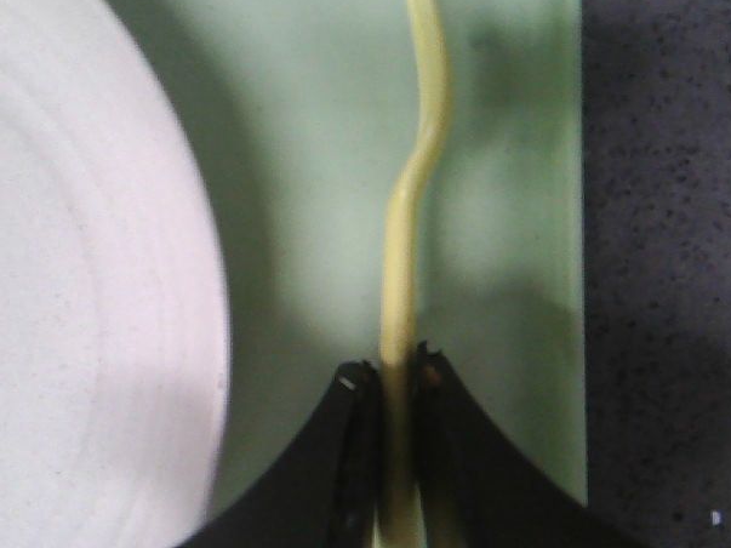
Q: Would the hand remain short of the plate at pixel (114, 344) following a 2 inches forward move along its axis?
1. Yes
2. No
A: 2.
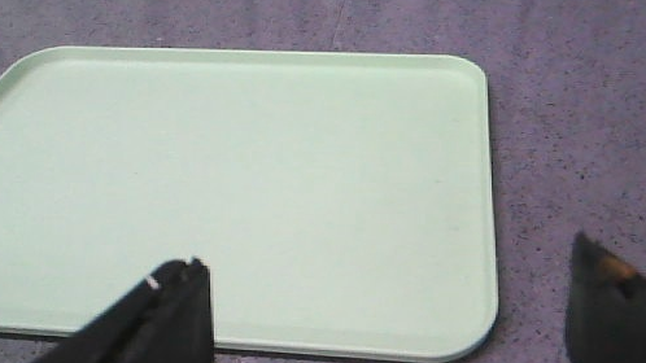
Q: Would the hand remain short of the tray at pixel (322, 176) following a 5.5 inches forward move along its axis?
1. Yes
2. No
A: 1.
